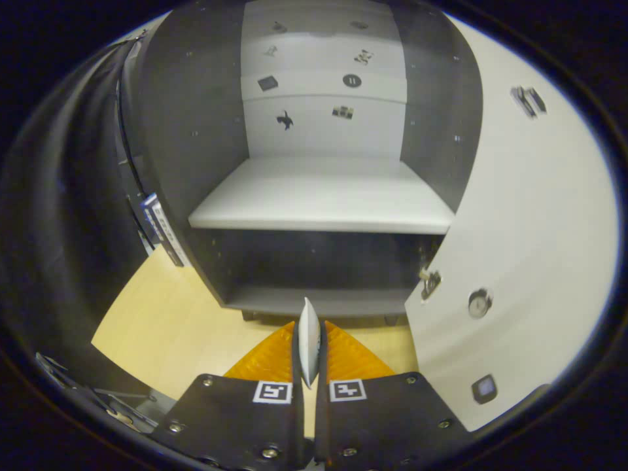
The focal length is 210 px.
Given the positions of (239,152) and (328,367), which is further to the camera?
(239,152)

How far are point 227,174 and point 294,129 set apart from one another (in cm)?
18.4

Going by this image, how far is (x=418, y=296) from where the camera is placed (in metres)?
0.293

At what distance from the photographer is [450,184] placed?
0.248m

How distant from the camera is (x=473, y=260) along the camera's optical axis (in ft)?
0.581

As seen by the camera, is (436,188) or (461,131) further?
(436,188)

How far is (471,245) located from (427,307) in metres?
0.132

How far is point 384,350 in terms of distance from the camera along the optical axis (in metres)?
0.385

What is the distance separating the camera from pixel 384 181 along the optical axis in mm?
332

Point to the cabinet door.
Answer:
(541, 248)

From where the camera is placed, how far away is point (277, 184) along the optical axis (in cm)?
31.2

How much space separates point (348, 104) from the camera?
0.366 m

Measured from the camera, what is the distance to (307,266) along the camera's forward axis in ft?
1.408

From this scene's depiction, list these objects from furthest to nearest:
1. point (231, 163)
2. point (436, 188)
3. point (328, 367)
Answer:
point (231, 163)
point (436, 188)
point (328, 367)

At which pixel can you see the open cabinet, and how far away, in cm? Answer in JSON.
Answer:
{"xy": [318, 196], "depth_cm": 27.9}

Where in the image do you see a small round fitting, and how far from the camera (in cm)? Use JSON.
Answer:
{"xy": [480, 302], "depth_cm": 15.5}

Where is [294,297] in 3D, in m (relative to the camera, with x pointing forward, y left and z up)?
(0.368, 0.036, -0.128)

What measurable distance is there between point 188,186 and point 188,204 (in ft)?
0.088

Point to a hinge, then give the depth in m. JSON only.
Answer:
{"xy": [430, 282], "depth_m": 0.264}

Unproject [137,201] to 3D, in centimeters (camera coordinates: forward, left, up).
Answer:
(69.8, 77.2, 18.1)

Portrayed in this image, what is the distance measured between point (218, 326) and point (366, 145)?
587 millimetres
